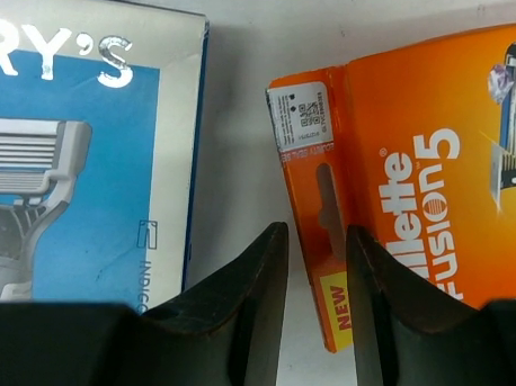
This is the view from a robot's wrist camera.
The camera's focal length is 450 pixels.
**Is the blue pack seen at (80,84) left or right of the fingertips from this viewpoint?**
left

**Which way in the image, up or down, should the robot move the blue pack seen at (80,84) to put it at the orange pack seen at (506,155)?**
down

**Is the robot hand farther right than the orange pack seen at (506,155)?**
No

